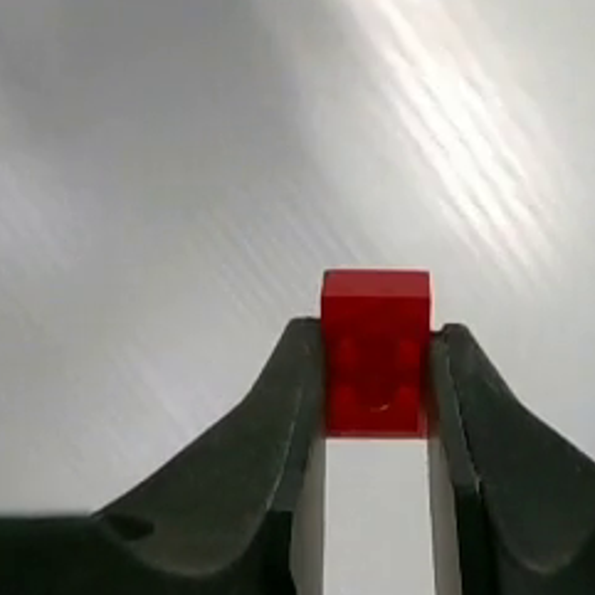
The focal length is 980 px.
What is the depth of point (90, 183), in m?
0.244
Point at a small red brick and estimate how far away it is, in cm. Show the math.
Position in the image: (378, 337)
Edges: (376, 270), (376, 438)
Size in pixels = 438 - 270 = 168 px
Physical size ≈ 2.4 cm
Distance from the camera = focal length · physical size / size in pixels = 980 · 2.4 / 168 = 14.0 cm
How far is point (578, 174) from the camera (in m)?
0.260
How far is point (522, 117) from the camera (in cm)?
25.3
